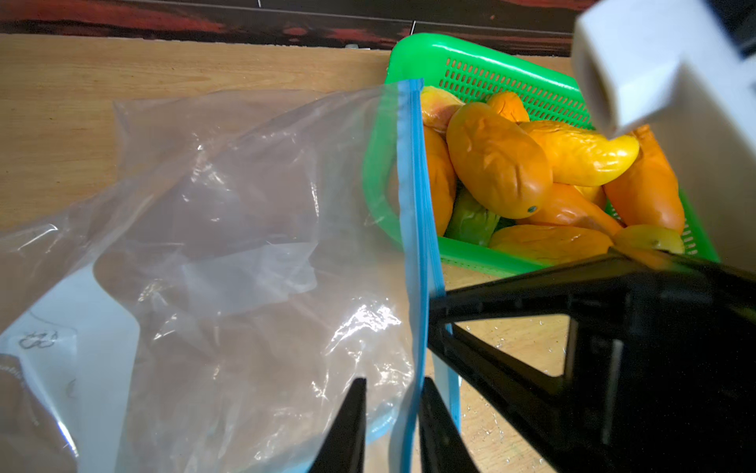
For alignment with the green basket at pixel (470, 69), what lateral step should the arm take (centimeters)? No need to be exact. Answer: 10 centimeters to the right
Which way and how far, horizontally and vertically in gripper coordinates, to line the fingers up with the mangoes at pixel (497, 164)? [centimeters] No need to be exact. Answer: 10 centimeters to the right, 4 centimeters up
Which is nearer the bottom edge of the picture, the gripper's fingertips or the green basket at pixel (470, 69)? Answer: the gripper's fingertips
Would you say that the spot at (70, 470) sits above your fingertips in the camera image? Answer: no
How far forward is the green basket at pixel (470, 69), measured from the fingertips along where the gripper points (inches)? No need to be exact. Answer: 13 inches
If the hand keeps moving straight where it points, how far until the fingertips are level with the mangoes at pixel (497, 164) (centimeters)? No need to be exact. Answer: 17 centimeters
